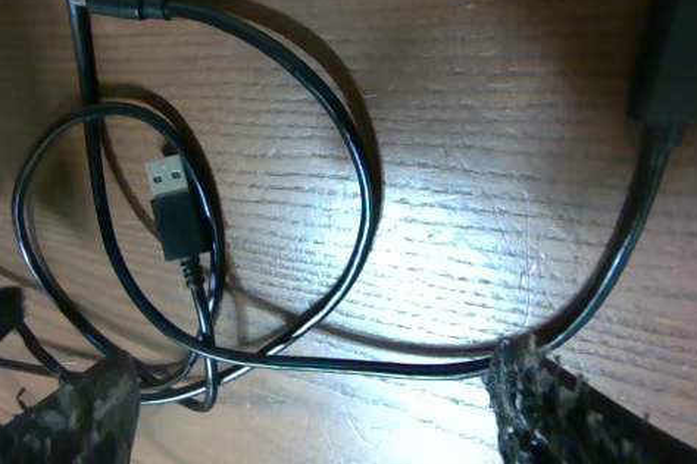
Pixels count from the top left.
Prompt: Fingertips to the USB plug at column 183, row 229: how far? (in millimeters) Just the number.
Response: 80

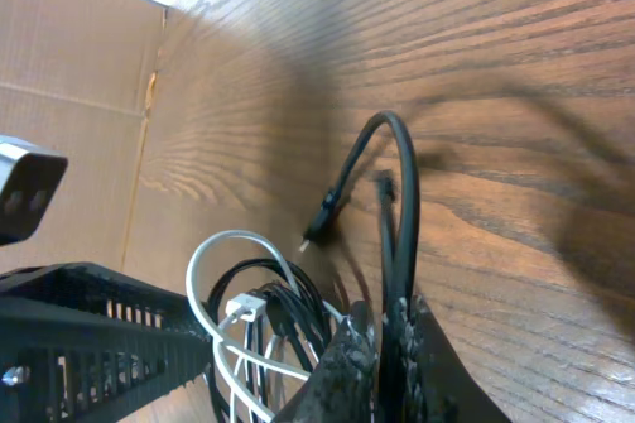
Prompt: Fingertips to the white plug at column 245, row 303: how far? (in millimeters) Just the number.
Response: 121

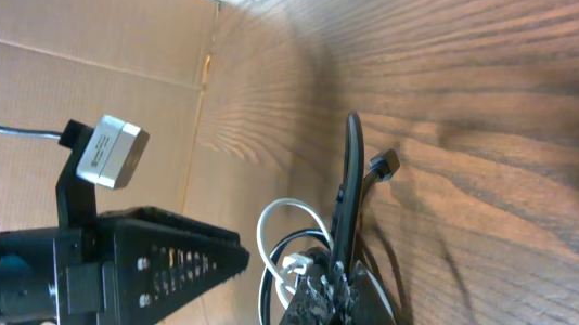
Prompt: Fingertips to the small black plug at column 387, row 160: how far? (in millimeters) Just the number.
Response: 115

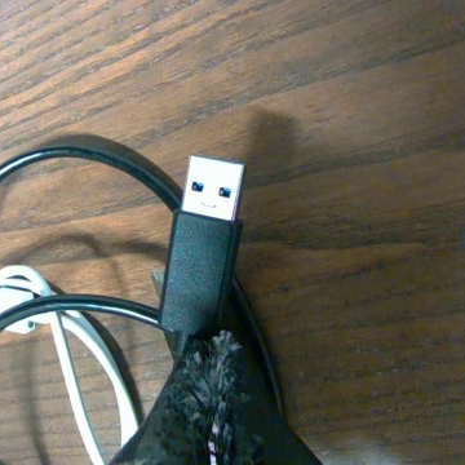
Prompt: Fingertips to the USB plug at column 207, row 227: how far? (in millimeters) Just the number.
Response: 36

